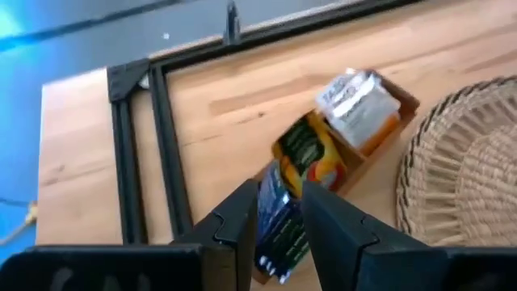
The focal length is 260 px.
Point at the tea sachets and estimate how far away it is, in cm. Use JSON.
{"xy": [343, 121], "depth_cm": 25.9}
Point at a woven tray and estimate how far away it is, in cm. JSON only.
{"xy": [464, 175], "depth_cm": 29.8}
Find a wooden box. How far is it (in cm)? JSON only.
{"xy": [380, 141], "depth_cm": 28.5}
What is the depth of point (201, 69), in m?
0.385
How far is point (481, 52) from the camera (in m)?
0.361
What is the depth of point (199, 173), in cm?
32.5
